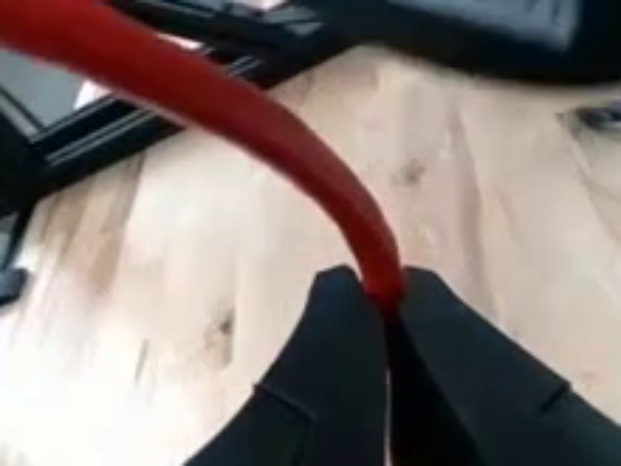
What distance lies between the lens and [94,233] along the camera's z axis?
589 millimetres

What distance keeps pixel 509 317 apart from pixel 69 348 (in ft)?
0.845

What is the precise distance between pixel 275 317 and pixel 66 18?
37.8 centimetres

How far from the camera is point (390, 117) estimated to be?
0.504 metres

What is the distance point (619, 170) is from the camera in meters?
0.386

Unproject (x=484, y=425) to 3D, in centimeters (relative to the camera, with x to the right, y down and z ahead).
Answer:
(1.3, 1.4, 7.1)

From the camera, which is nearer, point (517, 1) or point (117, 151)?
point (517, 1)

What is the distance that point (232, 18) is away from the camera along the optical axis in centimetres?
58.2

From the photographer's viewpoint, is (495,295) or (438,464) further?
(495,295)

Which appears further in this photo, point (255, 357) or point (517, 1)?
point (255, 357)

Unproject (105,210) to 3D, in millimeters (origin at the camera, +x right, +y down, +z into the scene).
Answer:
(-136, -16, 604)

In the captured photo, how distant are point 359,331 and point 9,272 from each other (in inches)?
21.58

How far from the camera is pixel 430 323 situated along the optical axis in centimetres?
8.9

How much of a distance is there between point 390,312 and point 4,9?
0.049 m

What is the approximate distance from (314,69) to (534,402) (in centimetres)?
53.3

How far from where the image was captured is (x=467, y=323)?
3.51 inches

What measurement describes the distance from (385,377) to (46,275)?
533 mm

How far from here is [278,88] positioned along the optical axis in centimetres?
59.7

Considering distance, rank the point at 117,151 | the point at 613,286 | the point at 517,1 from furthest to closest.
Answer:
the point at 117,151 → the point at 613,286 → the point at 517,1

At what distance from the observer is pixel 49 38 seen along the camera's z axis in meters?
0.062

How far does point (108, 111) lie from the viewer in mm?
671

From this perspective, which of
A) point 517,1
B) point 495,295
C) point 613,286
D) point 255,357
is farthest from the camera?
point 255,357

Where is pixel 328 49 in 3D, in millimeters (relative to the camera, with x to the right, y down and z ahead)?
(12, -119, 585)
